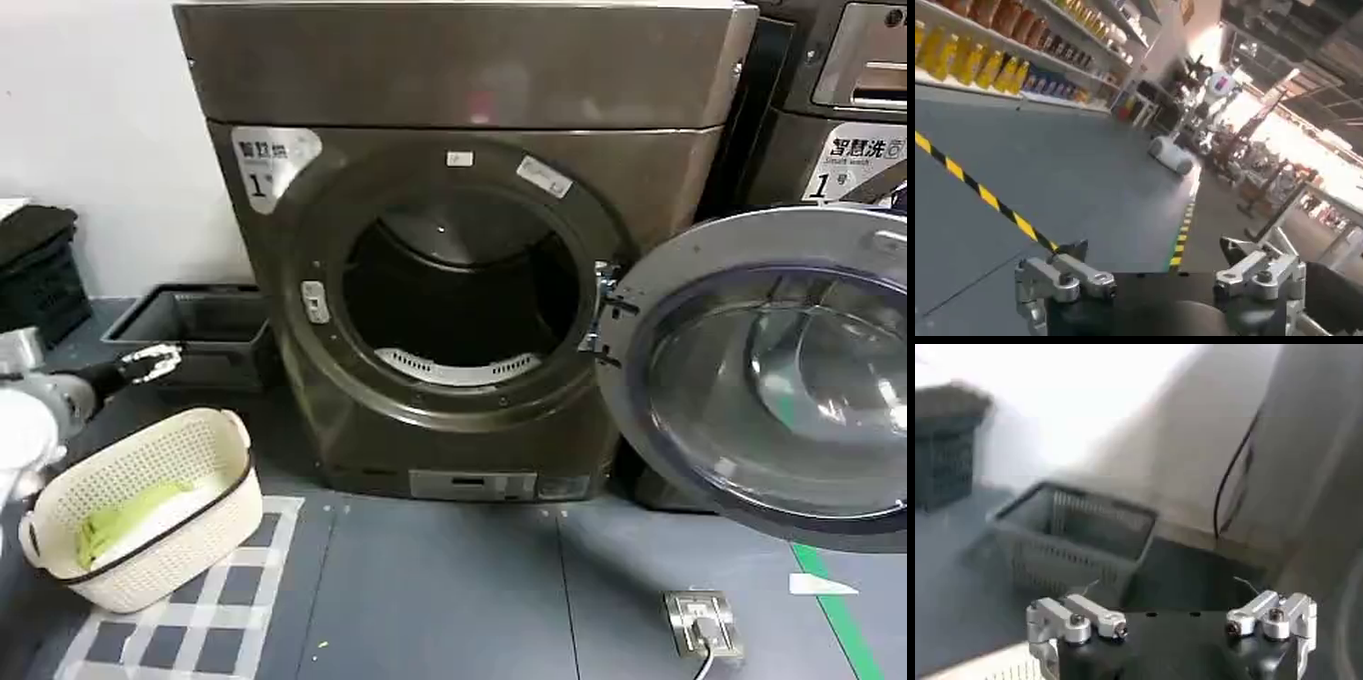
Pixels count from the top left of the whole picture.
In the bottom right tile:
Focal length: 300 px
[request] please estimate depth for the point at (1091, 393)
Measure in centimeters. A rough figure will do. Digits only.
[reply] 115
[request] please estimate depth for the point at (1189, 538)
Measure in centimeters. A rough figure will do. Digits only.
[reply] 133
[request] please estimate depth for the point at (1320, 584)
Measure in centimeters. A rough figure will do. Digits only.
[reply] 32
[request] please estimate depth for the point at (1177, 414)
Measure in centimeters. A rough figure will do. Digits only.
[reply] 107
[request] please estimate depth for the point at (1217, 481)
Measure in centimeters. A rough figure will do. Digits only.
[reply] 115
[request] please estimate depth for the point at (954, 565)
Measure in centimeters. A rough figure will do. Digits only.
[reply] 112
